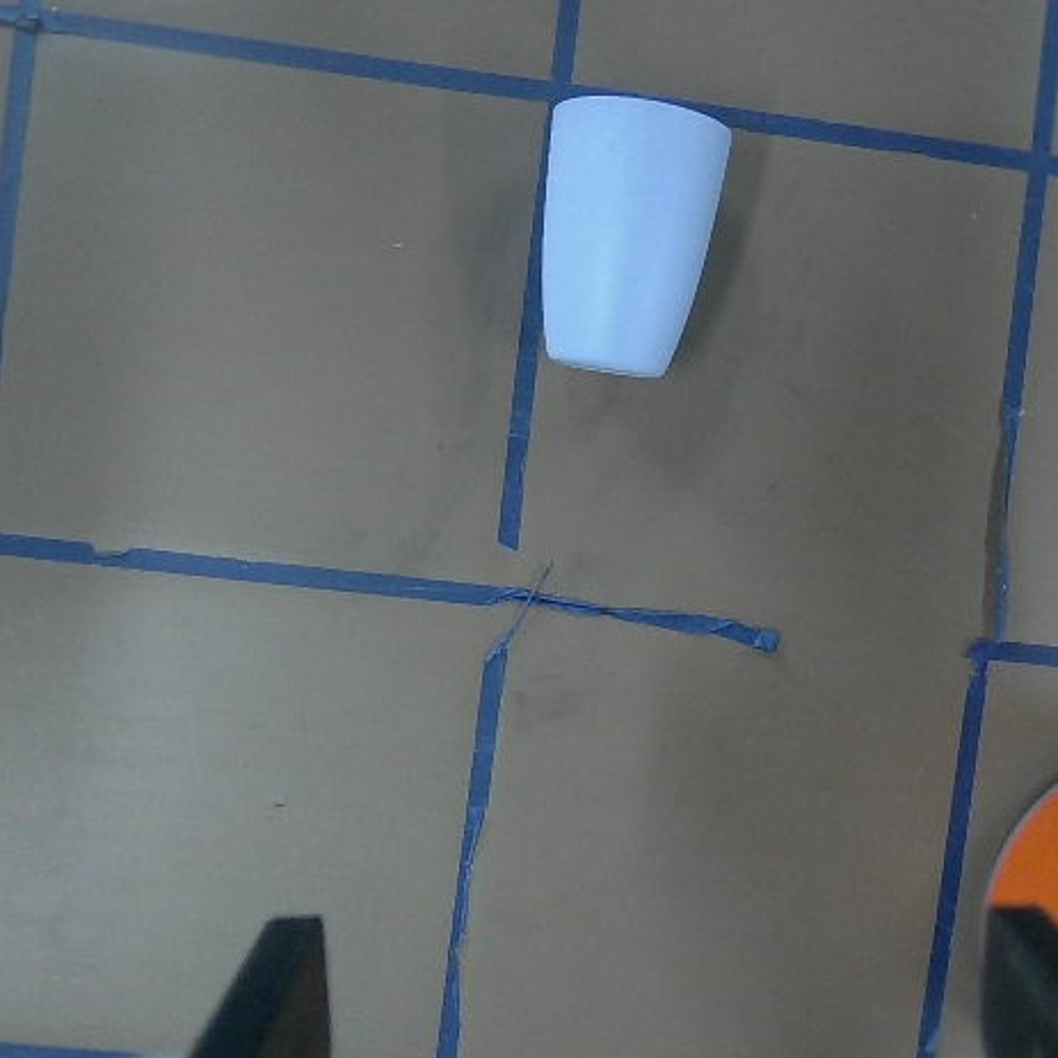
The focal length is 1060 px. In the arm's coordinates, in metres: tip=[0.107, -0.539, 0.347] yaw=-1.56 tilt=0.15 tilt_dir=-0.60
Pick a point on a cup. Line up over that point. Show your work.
Cup: at (638, 165)
Where the gripper would land: (537, 689)
Error right in the picture ~ 0.041 m
Error up in the picture ~ 0.222 m
Picture right, in the arm's axes = (cos(yaw), sin(yaw)) = (cos(-1.56), sin(-1.56)) = (0.011, -1.000)
Picture up, in the arm's axes = (-sin(yaw), cos(yaw)) = (1.000, 0.011)
Move = error right * picture right + error up * picture up = 0.041 * (0.011, -1.000) + 0.222 * (1.000, 0.011) = (0.222, -0.039) m
Target = tip + move = (0.107, -0.539) + (0.222, -0.039) = (0.329, -0.578) m
Distance to move = sqrt(0.222**2 + (-0.039)**2) = 0.225 m
Lined up to begin with (within 0.02 m)? 0.225 >= 0.02, so no
